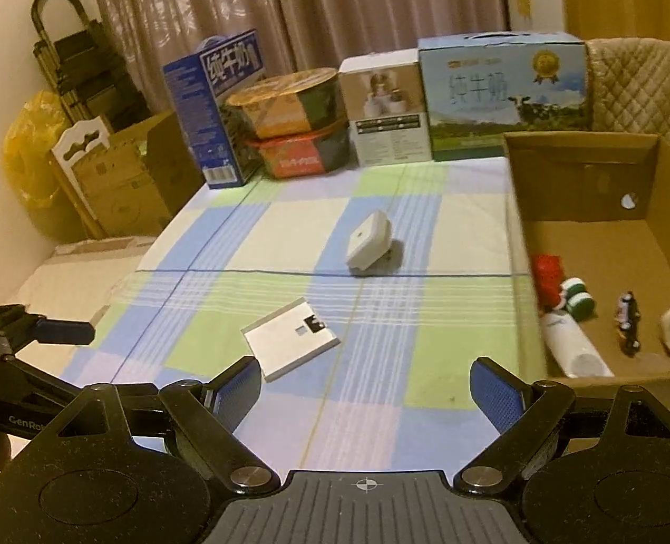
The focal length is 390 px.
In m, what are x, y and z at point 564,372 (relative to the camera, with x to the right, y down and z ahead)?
(0.197, 0.089, 0.292)

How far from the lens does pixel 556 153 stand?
15.54 inches

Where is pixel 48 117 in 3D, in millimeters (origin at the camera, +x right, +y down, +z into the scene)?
(-1217, -635, 1237)

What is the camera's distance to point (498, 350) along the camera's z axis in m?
0.350

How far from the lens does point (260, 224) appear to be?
629 millimetres

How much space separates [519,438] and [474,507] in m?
0.022

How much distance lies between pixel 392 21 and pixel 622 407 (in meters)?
1.586

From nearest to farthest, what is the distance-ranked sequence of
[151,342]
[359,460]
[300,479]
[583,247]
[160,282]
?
[300,479] → [359,460] → [583,247] → [151,342] → [160,282]

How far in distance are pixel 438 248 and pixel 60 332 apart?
422mm

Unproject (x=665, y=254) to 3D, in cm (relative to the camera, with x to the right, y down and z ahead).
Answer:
(39.9, -2.0, 35.5)

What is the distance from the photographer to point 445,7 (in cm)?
118.9

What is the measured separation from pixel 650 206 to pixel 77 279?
64.49 inches

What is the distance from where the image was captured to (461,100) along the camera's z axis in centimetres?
56.1

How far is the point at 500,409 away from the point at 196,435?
0.261ft

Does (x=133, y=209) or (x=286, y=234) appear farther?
(x=133, y=209)

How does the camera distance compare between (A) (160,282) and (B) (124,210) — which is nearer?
(A) (160,282)

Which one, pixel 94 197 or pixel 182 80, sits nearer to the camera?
pixel 182 80

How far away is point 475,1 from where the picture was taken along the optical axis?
1.190m

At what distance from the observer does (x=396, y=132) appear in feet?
2.071

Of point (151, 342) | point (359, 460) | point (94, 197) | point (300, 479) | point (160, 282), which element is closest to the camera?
point (300, 479)

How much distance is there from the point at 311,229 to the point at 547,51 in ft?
1.518

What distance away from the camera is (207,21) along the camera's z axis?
146.1 cm

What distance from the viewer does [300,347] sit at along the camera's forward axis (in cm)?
41.9
